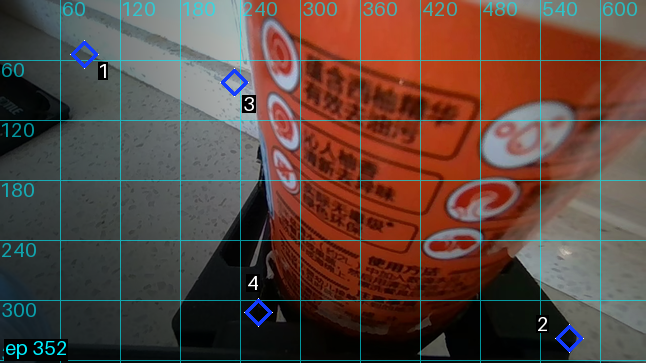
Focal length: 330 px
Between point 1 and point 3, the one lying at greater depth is point 1.
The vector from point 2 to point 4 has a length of 61 mm.
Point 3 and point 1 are 207 mm apart.
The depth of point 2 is 62 mm.
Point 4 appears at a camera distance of 67 mm.
